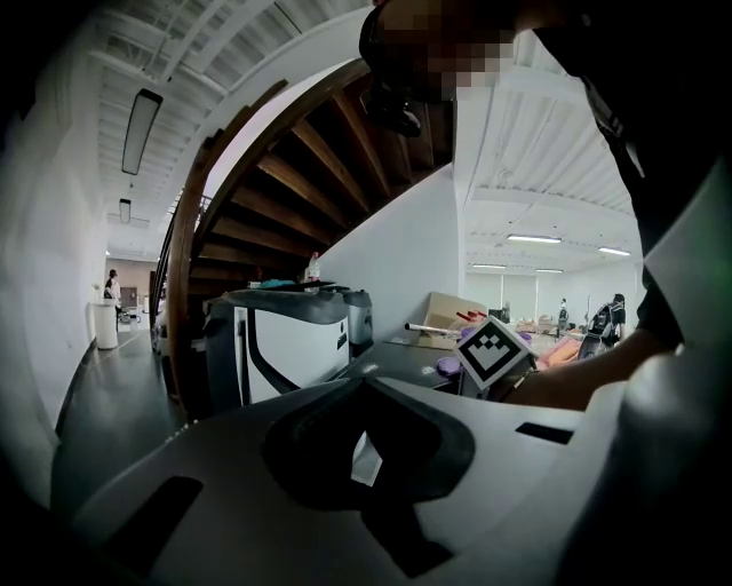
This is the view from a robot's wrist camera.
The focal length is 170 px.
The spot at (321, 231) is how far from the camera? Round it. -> ~171 centimetres.
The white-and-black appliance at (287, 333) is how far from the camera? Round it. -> ~58 centimetres.
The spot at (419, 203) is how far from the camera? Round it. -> ~160 centimetres.
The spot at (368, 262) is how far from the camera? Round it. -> ~179 centimetres.
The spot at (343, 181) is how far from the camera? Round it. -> ~118 centimetres.
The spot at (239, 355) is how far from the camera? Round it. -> ~58 centimetres.
